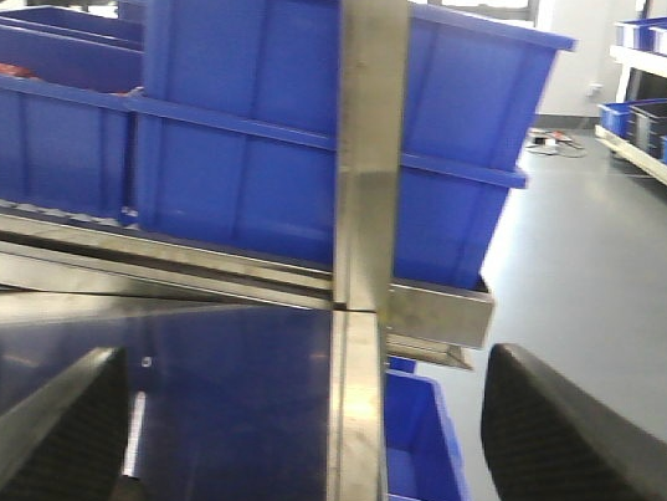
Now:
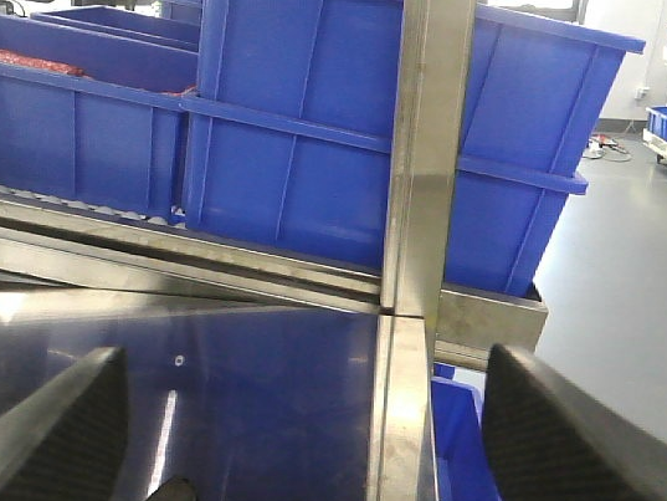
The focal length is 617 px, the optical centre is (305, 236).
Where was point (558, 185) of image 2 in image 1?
[498, 180]
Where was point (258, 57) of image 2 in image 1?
[206, 57]
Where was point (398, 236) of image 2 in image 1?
[347, 233]
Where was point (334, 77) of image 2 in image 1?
[282, 77]
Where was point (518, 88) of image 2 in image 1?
[459, 86]
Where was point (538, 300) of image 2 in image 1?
[485, 291]
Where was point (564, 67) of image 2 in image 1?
[502, 65]
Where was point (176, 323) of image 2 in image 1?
[132, 324]
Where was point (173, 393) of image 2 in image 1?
hidden
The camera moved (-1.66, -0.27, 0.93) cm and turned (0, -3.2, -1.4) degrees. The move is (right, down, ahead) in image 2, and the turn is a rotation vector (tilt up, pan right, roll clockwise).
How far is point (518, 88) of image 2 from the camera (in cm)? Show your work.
In image 1: (459, 86)
Lens distortion: small
Corrected for the turn = (459, 86) rotated by (0, 3.2, 1.4) degrees = (500, 88)
Parallax in x = 500 - 518 = -18 px
Pixels from centre = 500 - 305 = 195 px
Depth = (focal length · move right - pixels from centre · move ahead) / parallax = (617 · (-1.66) - 195 · 0.93) / (-18) = (-1024.22 - 181.35) / (-18) = -1205.57 / (-18) = 67.0 cm
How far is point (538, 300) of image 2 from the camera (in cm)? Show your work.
In image 1: (485, 291)
Lens distortion: small
Corrected for the turn = (485, 291) rotated by (0, 3.2, 1.4) degrees = (522, 297)
Parallax in x = 522 - 538 = -16 px
Pixels from centre = 522 - 305 = 217 px
Depth = (focal length · move right - pixels from centre · move ahead) / parallax = (617 · (-1.66) - 217 · 0.93) / (-16) = (-1024.22 - 201.81) / (-16) = -1226.03 / (-16) = 76.6 cm
